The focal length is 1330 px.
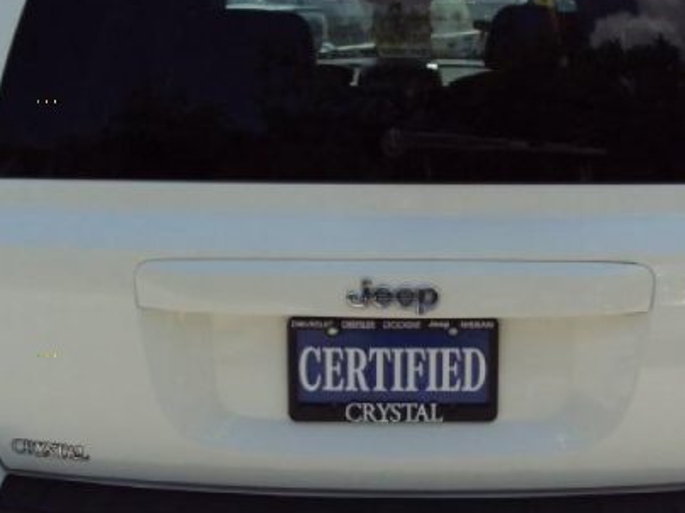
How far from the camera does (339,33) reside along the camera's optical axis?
2836mm

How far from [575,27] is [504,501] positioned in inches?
37.6

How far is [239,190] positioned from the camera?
263 cm

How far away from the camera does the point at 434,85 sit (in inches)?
104

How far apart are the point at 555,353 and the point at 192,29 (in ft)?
3.20

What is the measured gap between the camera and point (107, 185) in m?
2.67

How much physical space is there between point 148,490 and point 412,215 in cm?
77

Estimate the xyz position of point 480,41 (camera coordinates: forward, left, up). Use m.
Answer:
(2.80, -0.29, 0.45)

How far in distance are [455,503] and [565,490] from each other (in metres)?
0.23

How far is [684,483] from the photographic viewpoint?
2655 mm

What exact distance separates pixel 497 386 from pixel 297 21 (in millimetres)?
863

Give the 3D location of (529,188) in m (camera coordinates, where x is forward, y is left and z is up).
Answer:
(2.60, -0.37, 0.13)

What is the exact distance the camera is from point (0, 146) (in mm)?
2726

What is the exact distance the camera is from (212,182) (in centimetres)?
264

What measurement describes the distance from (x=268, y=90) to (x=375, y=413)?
68 cm

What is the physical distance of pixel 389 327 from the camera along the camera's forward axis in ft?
8.52

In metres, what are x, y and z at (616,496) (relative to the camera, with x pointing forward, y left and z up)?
(2.63, -0.55, -0.48)

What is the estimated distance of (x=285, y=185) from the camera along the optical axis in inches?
103
